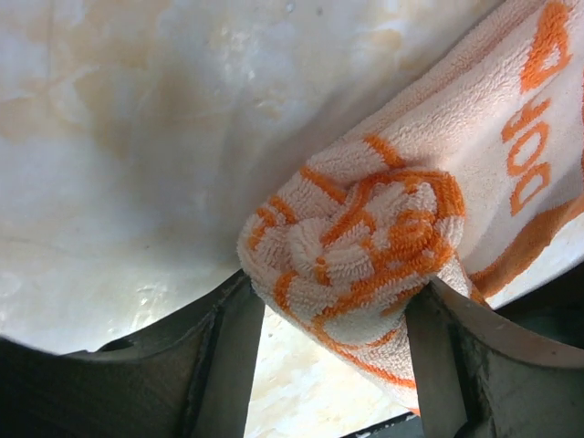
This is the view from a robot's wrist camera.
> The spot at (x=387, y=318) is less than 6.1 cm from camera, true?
no
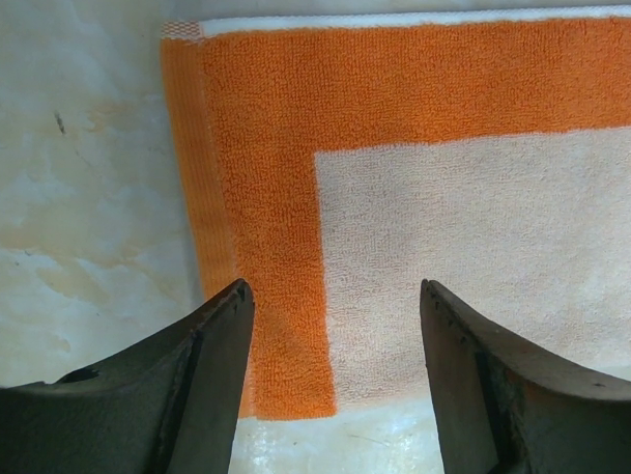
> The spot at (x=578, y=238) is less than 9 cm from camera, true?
no
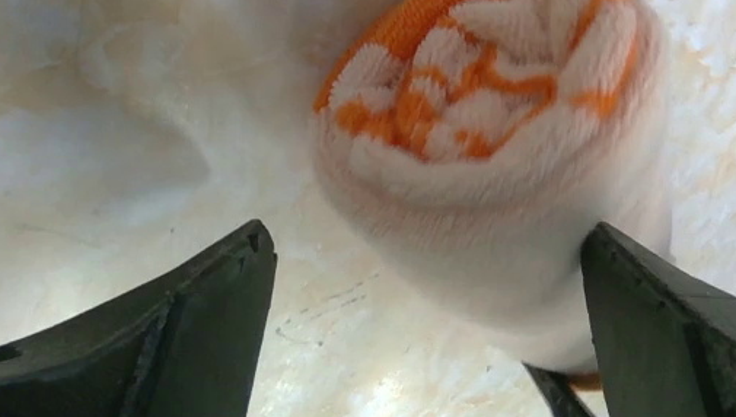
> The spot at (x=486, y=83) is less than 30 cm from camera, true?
yes
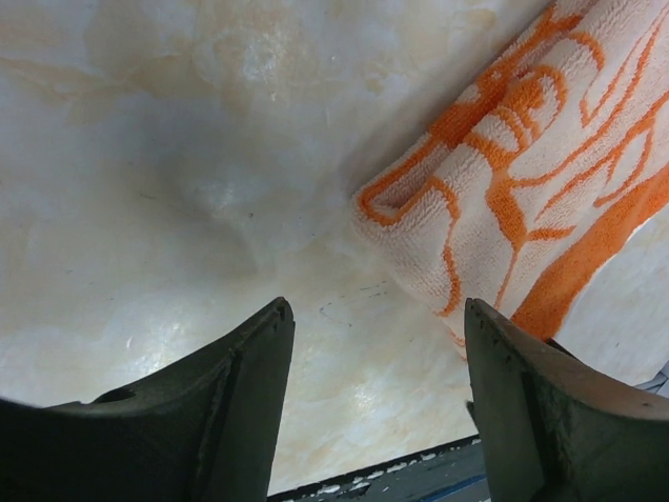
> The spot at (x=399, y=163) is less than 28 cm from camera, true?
yes
